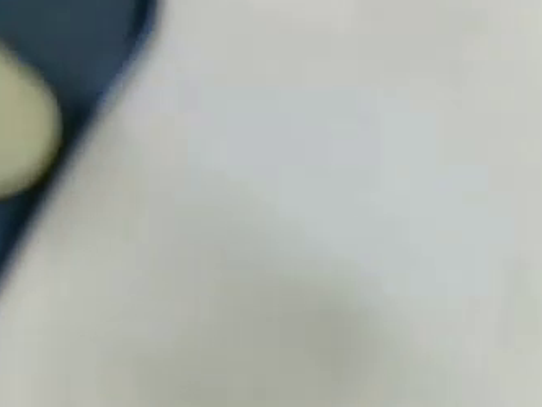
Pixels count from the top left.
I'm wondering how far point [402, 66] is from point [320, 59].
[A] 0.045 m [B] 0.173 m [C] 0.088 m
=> A
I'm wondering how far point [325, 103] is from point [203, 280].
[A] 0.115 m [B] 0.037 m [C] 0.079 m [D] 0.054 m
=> A
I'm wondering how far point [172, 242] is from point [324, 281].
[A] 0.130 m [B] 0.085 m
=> B
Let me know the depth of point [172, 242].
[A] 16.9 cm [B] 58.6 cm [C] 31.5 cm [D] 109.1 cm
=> C
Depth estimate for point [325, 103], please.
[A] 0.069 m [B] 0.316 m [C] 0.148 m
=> B
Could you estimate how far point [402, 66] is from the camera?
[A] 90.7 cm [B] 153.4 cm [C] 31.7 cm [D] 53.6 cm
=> C
